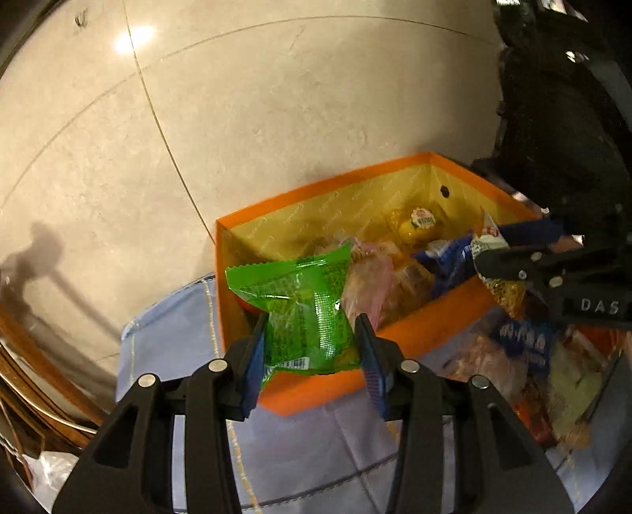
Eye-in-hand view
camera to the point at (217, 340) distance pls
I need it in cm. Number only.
28.9
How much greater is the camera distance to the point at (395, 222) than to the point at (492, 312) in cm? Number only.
11.4
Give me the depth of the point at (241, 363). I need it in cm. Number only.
8.0
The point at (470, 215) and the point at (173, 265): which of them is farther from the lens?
point at (173, 265)
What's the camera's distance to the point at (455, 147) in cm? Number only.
35.1
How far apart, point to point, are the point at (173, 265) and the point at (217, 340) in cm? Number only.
13.6
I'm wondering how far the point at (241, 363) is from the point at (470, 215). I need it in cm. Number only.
32.4
